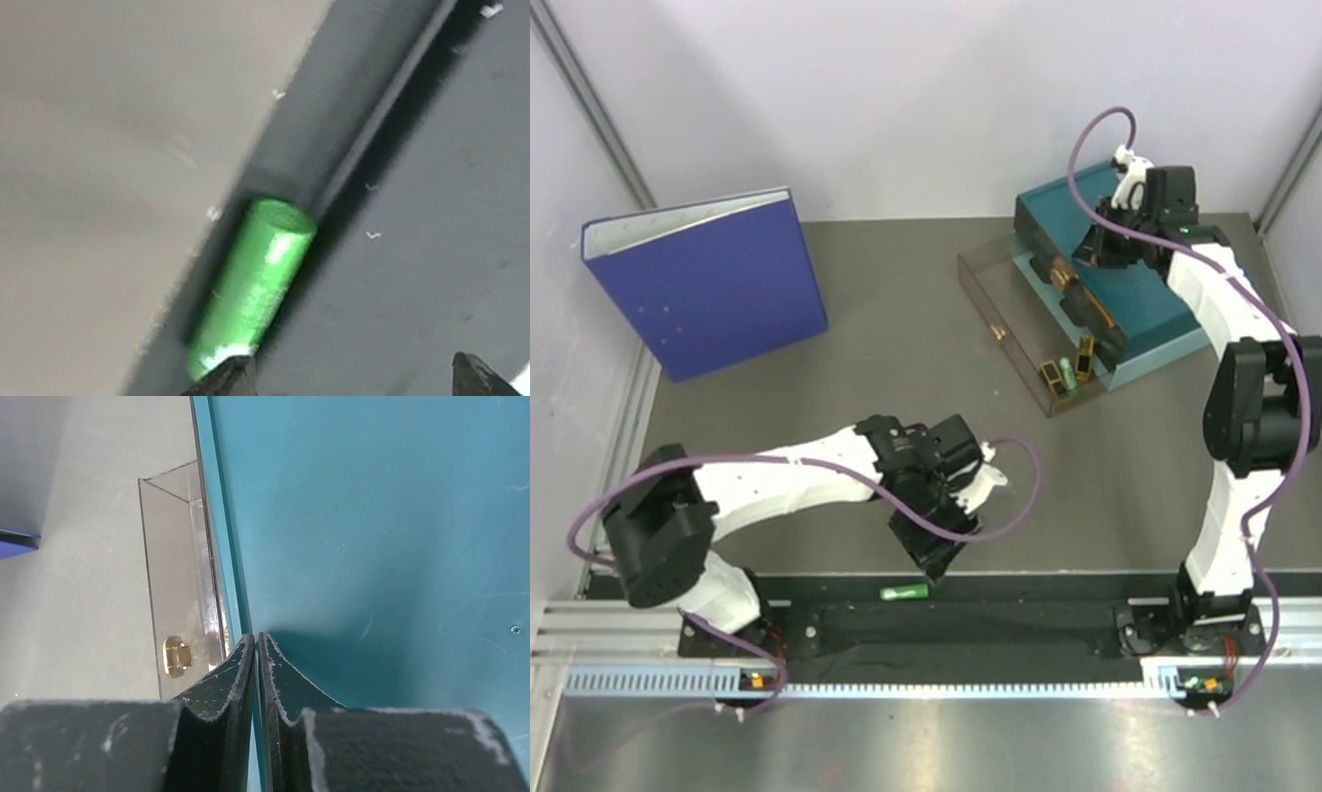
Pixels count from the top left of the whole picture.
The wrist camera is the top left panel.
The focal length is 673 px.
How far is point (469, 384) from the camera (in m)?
0.126
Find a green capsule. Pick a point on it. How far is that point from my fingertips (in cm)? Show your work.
Where the fingertips would meet: pixel (350, 368), depth: about 14.9 cm
Green capsule: pixel (249, 287), depth: about 20.9 cm
Forward = object depth - fingertip depth = 20.9 - 14.9 = 6.0 cm
Right of the fingertips: about -3.1 cm
Down from the fingertips: about -1.8 cm
Distance = sqrt(forward^2 + right^2 + down^2) = sqrt(6.0^2 + (-3.1)^2 + (-1.8)^2) = 7.0 cm
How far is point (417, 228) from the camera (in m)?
0.214
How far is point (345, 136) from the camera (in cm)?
19.7
